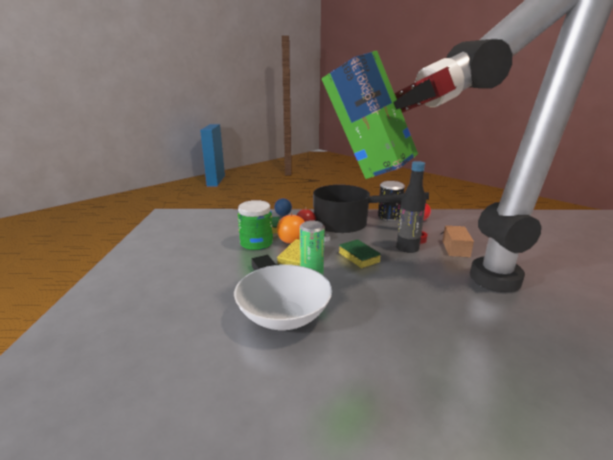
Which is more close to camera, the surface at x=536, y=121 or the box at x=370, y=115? The box at x=370, y=115.
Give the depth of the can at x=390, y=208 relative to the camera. Roughly 112.0 cm.
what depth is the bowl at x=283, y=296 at Roughly 75.9 cm.
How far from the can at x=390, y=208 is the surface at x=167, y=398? Roughly 80.9 cm.
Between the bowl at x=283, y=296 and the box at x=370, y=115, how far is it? Roughly 39.8 cm.
